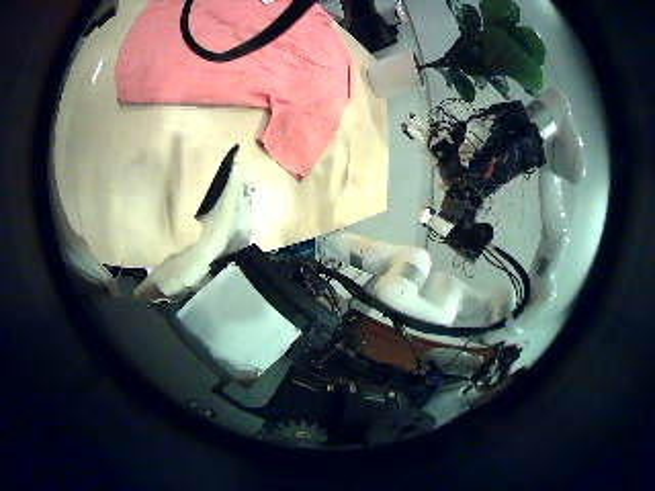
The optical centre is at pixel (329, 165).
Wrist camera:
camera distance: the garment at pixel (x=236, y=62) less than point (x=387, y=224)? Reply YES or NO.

YES

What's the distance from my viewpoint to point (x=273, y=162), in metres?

0.325 m

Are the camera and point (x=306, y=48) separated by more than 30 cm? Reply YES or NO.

YES

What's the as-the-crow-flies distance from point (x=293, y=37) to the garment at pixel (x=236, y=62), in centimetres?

19.1 cm

